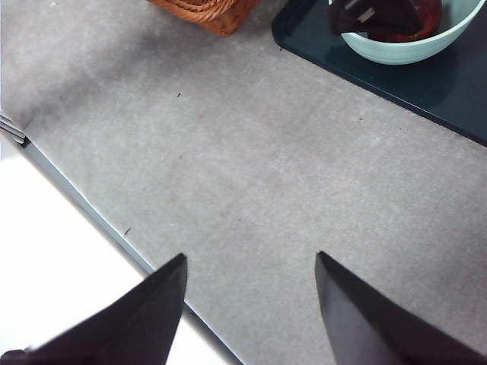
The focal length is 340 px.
tool tip to the bowl at (x=402, y=49) along axis = 18.0 cm
left/right shift for the bowl at (x=402, y=49) = 11.8 cm to the right
Own-frame vertical TCP shift toward the bowl at (x=402, y=49) = Up
